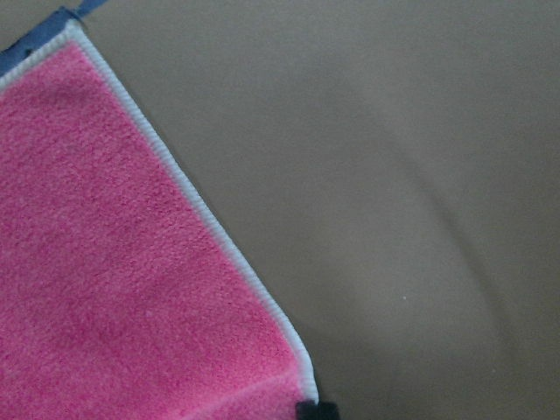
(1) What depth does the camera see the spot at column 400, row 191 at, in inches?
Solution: 7.5
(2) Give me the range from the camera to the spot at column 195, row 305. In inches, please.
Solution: 7.8
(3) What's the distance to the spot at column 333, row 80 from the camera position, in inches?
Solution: 7.4
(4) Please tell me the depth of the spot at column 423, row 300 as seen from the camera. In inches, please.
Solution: 7.6
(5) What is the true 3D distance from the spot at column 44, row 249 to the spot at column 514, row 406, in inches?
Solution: 9.5
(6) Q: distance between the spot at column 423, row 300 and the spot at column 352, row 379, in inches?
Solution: 2.0
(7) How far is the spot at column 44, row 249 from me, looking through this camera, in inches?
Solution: 7.8
